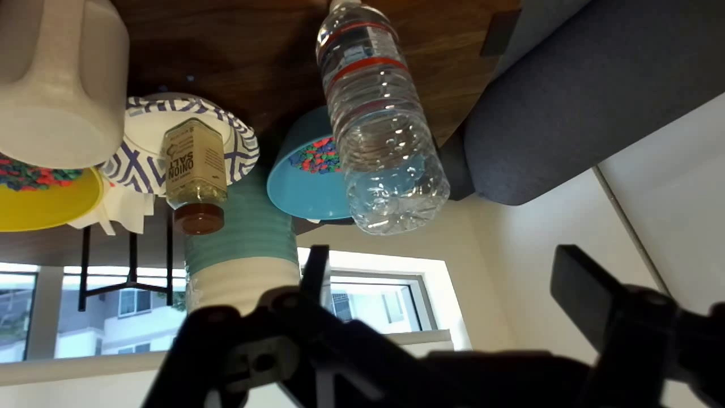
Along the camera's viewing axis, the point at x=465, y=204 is 153.5 centimetres out.
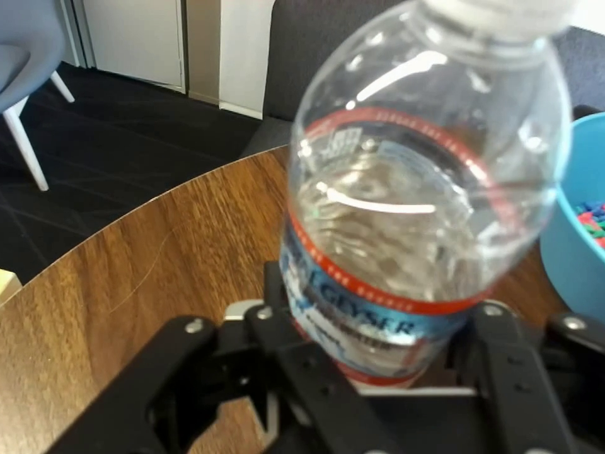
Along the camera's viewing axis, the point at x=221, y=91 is 180.1 centimetres out.
